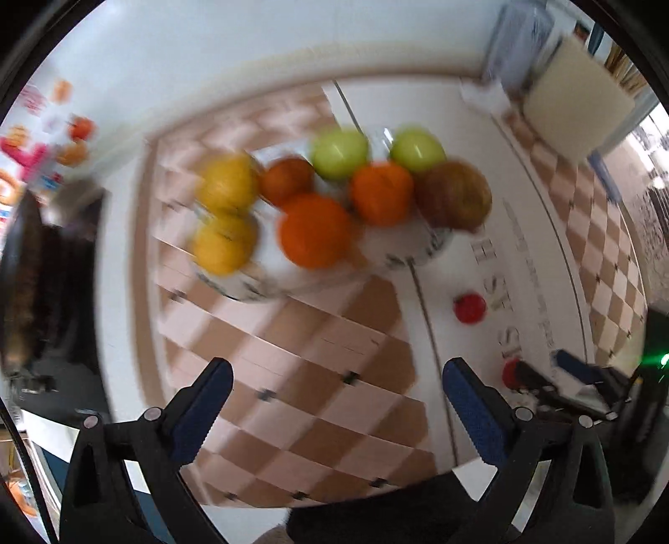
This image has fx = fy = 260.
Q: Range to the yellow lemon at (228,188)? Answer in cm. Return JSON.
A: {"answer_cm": 20}
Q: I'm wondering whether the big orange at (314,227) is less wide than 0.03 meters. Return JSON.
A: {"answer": false}
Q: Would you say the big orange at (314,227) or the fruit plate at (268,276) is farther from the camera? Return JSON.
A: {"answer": "fruit plate"}
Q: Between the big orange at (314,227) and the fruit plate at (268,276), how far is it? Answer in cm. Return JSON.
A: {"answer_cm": 7}
